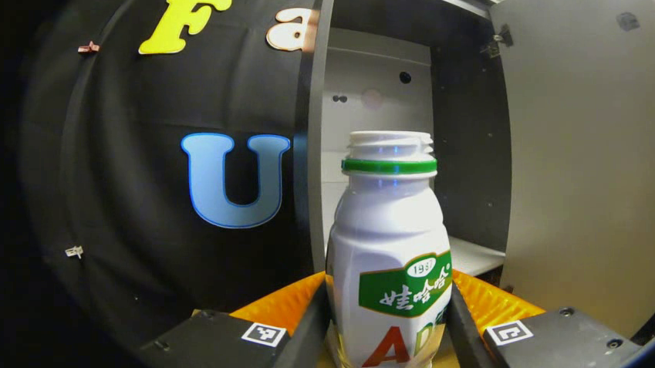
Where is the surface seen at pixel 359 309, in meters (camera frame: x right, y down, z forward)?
(0.010, 0.059, 0.090)

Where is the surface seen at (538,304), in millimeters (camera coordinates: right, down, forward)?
(350, 272, 273)

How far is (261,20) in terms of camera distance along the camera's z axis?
2.143ft

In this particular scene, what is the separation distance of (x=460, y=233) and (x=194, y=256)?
0.74 metres

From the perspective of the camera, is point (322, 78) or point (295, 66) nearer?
point (322, 78)

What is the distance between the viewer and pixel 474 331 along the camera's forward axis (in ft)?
0.21

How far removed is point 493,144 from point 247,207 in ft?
2.11

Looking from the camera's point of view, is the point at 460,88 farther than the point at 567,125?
Yes

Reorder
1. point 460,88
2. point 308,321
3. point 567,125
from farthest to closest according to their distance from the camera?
point 460,88 → point 567,125 → point 308,321

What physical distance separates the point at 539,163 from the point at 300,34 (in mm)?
814

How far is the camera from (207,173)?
645 millimetres

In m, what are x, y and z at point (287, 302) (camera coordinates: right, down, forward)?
(-0.023, 0.065, 0.108)

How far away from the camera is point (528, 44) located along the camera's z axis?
0.835 feet

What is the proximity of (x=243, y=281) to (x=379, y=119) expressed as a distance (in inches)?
26.26

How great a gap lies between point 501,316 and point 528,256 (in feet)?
1.25

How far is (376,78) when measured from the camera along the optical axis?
572 millimetres

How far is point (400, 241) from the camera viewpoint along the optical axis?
0.08 metres

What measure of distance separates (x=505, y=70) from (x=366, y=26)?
0.38 m

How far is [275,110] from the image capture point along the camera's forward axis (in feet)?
2.26

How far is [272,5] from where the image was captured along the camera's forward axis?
0.66 meters

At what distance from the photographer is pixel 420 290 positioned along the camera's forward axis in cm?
8.1

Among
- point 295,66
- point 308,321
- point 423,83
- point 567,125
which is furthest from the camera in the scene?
point 295,66

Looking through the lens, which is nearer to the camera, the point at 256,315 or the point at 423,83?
the point at 256,315
